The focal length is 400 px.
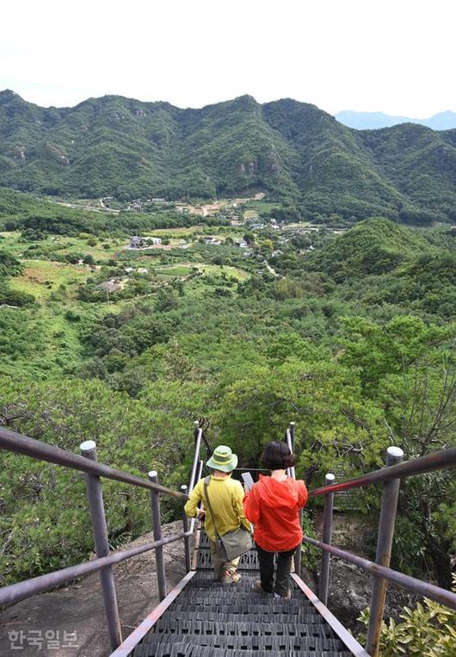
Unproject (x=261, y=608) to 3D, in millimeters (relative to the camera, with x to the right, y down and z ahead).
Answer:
(215, 1818, 2570)

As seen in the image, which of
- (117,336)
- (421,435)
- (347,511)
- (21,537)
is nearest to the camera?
(21,537)

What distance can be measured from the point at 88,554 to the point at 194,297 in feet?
113

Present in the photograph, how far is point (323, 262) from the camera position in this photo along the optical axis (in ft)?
151

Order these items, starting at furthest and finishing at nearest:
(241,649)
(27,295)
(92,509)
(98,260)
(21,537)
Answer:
(98,260), (27,295), (21,537), (241,649), (92,509)

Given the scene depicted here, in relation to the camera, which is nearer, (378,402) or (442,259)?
(378,402)

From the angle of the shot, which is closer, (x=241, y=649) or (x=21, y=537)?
(x=241, y=649)

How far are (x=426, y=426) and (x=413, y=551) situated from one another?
184cm

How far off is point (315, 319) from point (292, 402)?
18.5 m

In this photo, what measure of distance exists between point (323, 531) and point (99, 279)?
4427 centimetres

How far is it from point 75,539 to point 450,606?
162 inches

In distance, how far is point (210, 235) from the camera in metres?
72.6

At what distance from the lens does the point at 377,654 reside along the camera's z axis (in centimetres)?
168

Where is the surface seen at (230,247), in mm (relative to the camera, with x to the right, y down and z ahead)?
(343, -12914, 63125)

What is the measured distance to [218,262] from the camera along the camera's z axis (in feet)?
176

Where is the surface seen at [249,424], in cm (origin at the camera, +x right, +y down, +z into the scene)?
(41, 186, 772)

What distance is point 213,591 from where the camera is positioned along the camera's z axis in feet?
9.83

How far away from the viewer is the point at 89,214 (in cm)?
7519

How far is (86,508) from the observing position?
14.6ft

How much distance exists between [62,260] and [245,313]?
27680mm

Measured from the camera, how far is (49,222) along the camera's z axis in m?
61.7

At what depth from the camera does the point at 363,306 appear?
27172 millimetres

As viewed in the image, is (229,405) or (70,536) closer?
(70,536)
